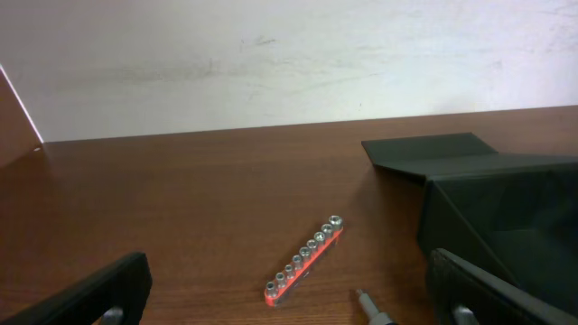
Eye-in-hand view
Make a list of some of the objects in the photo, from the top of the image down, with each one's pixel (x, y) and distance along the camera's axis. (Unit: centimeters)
1. black box: [514, 218], 31.2 cm
2. red socket set: [277, 290], 26.9 cm

